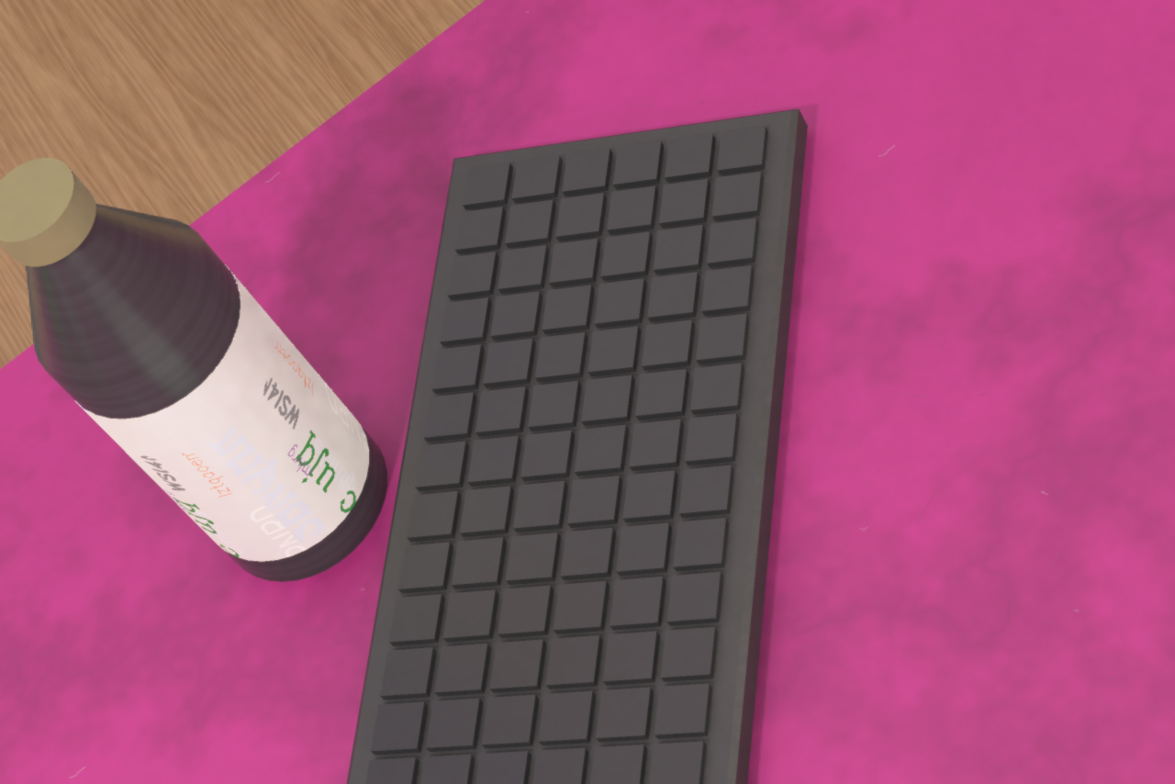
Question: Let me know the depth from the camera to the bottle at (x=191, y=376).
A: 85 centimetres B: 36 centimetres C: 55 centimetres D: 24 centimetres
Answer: A

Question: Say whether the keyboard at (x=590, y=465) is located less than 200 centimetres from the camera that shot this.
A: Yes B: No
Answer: A

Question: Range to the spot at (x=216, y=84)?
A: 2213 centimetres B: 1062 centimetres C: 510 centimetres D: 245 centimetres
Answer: D

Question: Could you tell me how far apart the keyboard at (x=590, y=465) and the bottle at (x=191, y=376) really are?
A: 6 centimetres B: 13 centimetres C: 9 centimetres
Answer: B

